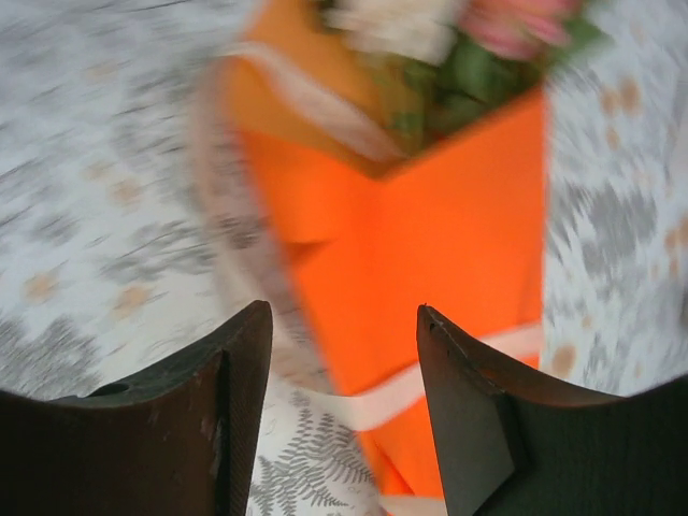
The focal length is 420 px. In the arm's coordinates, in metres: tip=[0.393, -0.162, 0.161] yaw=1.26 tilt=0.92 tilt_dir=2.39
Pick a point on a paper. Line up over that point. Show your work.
Paper: pixel (431, 247)
Where the gripper would land: (237, 273)
Offset right in the picture ~ 0.124 m
Offset up in the picture ~ 0.017 m
Picture right, in the arm's axes = (cos(yaw), sin(yaw)) = (cos(1.26), sin(1.26)) = (0.306, 0.952)
Picture up, in the arm's axes = (-sin(yaw), cos(yaw)) = (-0.952, 0.306)
Move = offset right * picture right + offset up * picture up = 0.124 * (0.306, 0.952) + 0.017 * (-0.952, 0.306) = (0.022, 0.123) m
Target = tip + move = (0.393, -0.162) + (0.022, 0.123) = (0.415, -0.039) m
Length of the move = sqrt(0.022**2 + 0.123**2) = 0.125 m
Already lined up (within 0.02 m)? 0.125 >= 0.02, so no
